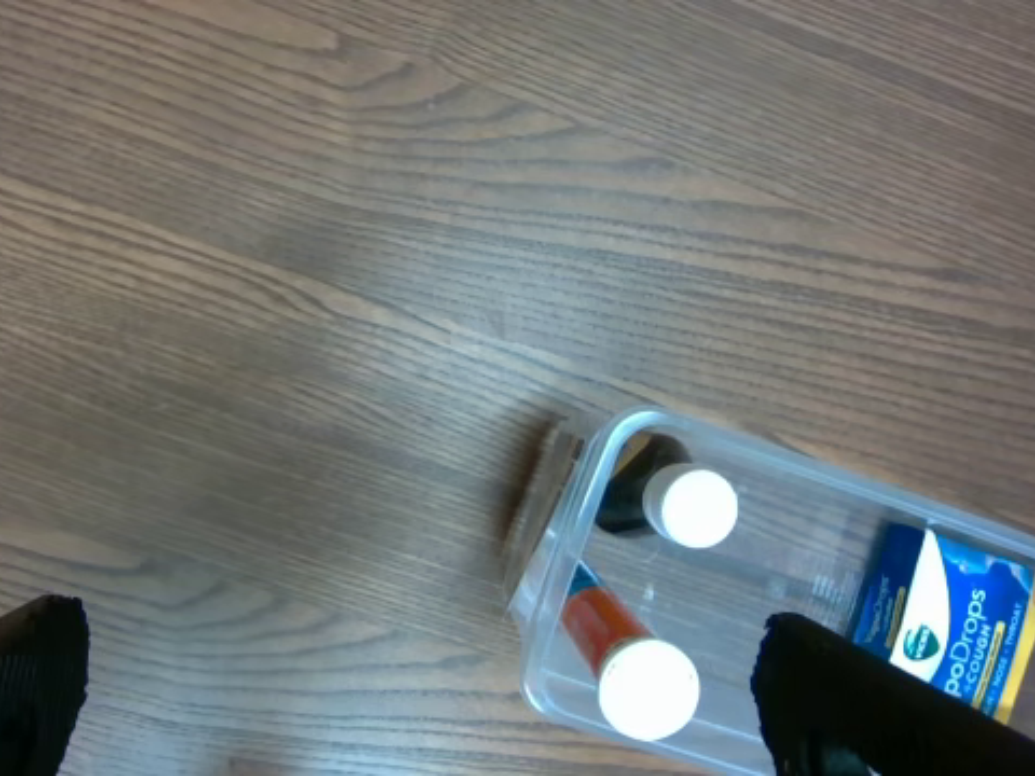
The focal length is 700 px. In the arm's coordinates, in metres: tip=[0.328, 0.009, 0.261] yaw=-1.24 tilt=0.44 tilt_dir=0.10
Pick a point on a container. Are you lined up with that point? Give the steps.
Container: at (788, 563)
Spot straight below the gripper: (362, 440)
Offset right in the picture ~ 0.236 m
Offset up in the picture ~ -0.069 m
Picture right, in the arm's axes = (cos(yaw), sin(yaw)) = (cos(-1.24), sin(-1.24)) = (0.325, -0.946)
Picture up, in the arm's axes = (-sin(yaw), cos(yaw)) = (0.946, 0.325)
Move = offset right * picture right + offset up * picture up = 0.236 * (0.325, -0.946) + (-0.069) * (0.946, 0.325) = (0.011, -0.246) m
Target = tip + move = (0.328, 0.009) + (0.011, -0.246) = (0.339, -0.237) m
Distance to move = sqrt(0.011**2 + (-0.246)**2) = 0.246 m
Lined up (within 0.02 m)? 0.246 >= 0.02, so no
